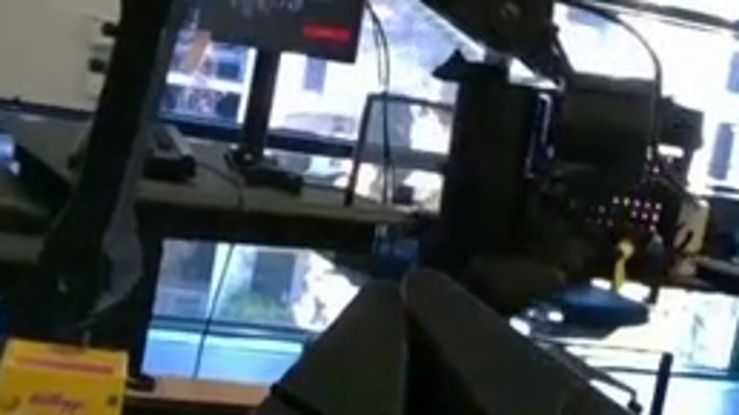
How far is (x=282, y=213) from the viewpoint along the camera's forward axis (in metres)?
1.182

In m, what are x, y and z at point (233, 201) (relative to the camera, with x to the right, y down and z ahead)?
(-0.171, -0.008, 1.161)

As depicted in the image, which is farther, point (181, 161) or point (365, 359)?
point (181, 161)

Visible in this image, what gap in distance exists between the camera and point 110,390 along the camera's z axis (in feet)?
1.774

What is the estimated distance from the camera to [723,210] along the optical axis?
3256 mm

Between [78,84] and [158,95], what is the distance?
248.3cm

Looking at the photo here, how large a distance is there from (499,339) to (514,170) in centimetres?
55.0

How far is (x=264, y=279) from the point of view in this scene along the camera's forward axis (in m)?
3.454

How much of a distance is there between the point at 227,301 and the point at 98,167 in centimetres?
281.8

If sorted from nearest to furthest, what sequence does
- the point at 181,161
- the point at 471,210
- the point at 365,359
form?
the point at 365,359, the point at 471,210, the point at 181,161

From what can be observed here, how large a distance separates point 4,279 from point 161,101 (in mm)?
449

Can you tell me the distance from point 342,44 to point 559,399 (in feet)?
4.037

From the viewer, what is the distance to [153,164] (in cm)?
120.7

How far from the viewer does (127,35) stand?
25.59 inches

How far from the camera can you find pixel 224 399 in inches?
33.40

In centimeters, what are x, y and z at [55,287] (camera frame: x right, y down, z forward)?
(-22.8, 5.8, 66.8)

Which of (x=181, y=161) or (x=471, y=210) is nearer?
(x=471, y=210)

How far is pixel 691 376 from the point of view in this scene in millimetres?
4104

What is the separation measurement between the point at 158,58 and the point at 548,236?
0.302 metres

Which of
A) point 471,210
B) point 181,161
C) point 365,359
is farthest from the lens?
point 181,161

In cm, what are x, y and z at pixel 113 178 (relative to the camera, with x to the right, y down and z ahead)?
(-18.6, -2.1, 66.3)

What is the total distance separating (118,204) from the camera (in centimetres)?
66.5
